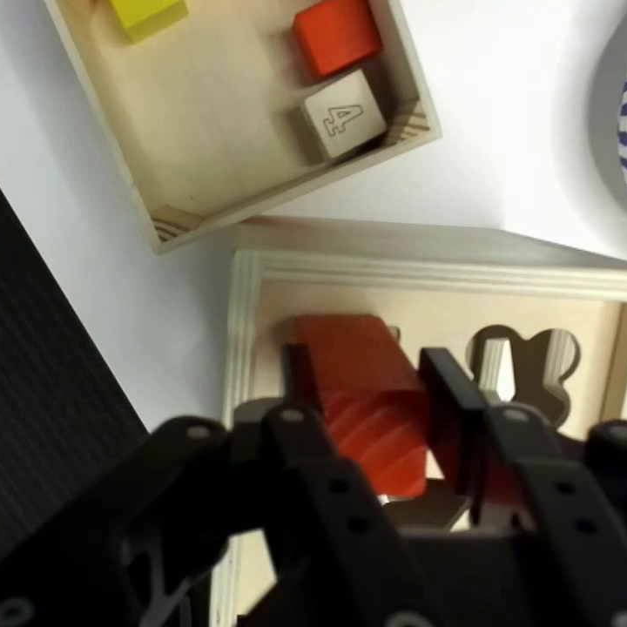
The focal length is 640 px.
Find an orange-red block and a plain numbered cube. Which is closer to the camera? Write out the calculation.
Orange-red block: pixel (367, 358), depth ≈ 17.3 cm
Plain numbered cube: pixel (344, 115), depth ≈ 29.3 cm
Compare the depths: 17.3 < 29.3
Closer to the camera: orange-red block
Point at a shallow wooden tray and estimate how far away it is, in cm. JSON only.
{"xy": [215, 222], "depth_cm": 27.7}
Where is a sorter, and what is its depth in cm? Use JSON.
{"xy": [450, 277], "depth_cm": 20.2}
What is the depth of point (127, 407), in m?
1.21
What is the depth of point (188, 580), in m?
0.11
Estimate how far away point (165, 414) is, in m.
0.36
